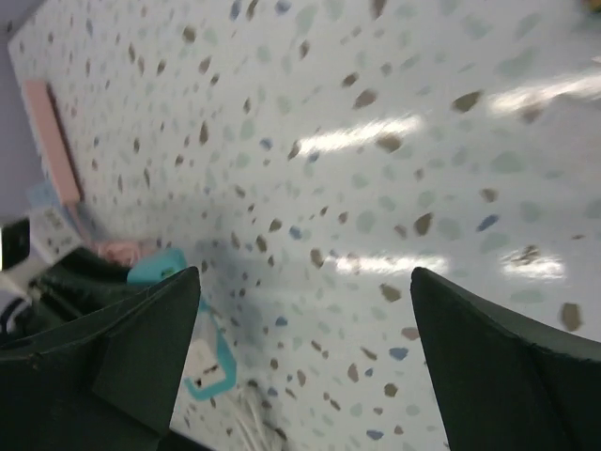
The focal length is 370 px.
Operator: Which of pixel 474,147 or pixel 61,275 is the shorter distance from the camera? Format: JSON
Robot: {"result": "pixel 474,147"}
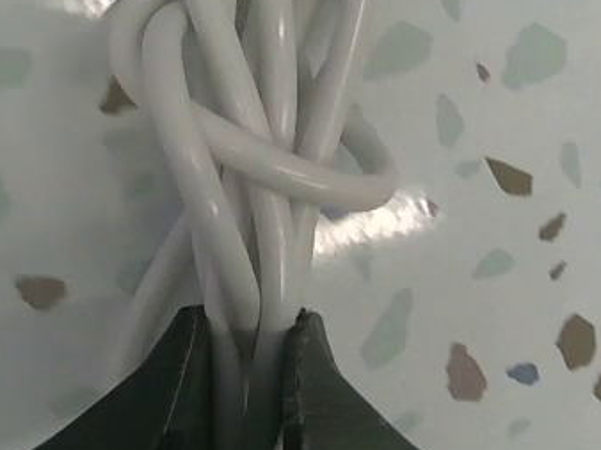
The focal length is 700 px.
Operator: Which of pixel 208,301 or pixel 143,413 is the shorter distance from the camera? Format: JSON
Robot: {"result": "pixel 143,413"}
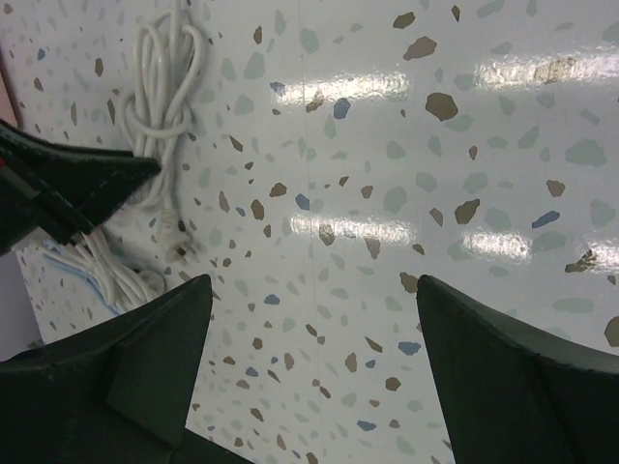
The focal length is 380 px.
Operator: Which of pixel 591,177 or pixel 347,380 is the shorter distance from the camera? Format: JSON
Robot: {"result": "pixel 591,177"}
